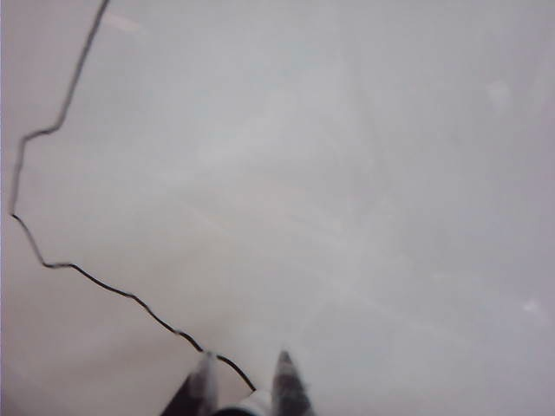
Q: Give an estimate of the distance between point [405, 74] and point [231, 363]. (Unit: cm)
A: 15.5 centimetres
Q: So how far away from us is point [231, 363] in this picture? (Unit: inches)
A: 7.8 inches
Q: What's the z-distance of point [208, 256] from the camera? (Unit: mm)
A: 196 millimetres
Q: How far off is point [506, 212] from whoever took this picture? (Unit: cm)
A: 13.5 centimetres
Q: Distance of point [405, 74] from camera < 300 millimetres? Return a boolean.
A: True
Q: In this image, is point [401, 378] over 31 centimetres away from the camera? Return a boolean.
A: False
